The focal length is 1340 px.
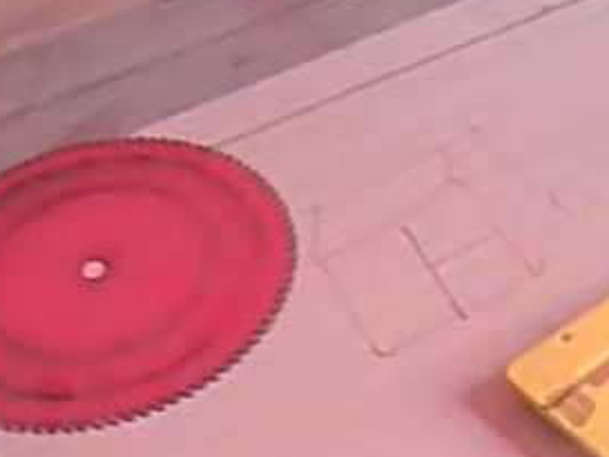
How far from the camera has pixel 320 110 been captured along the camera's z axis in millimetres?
917

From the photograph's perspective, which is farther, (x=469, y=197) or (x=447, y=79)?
(x=447, y=79)

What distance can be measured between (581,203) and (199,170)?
0.248 metres

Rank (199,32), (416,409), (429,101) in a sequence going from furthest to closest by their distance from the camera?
(199,32) → (429,101) → (416,409)

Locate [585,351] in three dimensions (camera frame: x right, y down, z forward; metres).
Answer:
(0.150, 0.066, 0.710)

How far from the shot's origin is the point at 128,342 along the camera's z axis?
2.540 feet

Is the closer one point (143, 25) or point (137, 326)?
point (137, 326)

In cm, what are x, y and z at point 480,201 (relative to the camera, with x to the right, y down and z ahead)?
(11.0, -1.7, 83.1)

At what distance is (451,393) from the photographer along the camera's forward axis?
0.725 m

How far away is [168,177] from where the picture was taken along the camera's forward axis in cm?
88.2

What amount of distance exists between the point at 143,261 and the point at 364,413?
0.612ft

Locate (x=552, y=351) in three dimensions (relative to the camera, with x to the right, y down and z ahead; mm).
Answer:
(133, 66, 714)

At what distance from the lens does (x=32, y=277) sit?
819 mm

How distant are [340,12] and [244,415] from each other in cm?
37.3

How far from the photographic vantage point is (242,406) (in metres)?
0.731

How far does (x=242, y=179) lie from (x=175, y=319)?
12.3 centimetres

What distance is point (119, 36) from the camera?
102.2 centimetres

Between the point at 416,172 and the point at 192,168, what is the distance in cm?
14.7

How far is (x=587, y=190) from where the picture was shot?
0.823 metres

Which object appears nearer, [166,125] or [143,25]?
[166,125]

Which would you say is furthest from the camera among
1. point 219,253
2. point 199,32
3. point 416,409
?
point 199,32

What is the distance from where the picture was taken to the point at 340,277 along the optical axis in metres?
0.795

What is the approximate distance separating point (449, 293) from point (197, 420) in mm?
167
